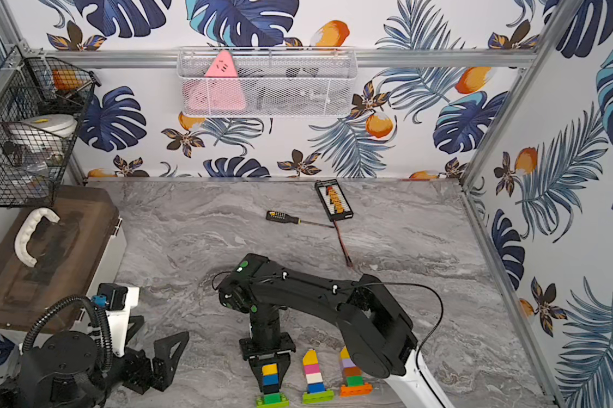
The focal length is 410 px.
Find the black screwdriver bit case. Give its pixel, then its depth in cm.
(337, 206), 114.8 cm
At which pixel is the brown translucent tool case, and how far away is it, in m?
(53, 251), 0.841 m
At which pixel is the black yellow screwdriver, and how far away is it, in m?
(271, 214), 1.117 m
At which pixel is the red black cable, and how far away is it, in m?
(338, 230), 1.111 m
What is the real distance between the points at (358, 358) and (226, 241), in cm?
57.1
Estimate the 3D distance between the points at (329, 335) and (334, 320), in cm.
39.0
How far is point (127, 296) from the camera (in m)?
0.54
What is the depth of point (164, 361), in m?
0.54
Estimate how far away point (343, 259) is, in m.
1.06
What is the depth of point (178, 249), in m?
1.07
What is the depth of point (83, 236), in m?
0.86
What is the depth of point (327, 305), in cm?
58.8
